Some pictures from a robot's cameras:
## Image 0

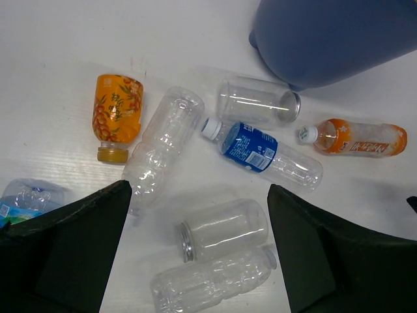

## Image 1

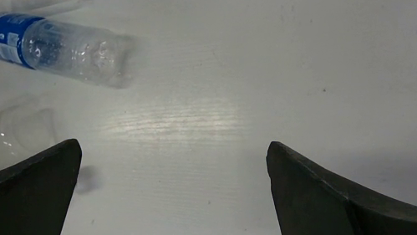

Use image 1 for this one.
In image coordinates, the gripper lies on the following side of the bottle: right.
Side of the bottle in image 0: right.
